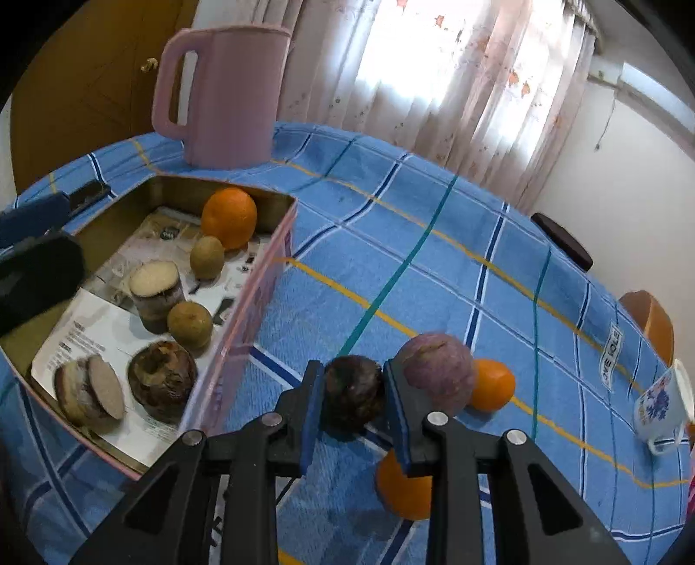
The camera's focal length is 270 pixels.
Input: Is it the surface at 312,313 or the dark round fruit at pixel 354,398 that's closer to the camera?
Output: The dark round fruit at pixel 354,398.
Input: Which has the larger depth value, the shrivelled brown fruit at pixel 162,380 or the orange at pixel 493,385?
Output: The orange.
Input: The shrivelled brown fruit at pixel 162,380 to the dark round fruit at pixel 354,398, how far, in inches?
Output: 3.5 in.
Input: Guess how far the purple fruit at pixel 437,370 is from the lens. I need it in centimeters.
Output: 11.2 cm.
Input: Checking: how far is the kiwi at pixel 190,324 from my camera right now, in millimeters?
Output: 120 mm.
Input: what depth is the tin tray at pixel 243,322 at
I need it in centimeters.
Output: 11.5 cm.
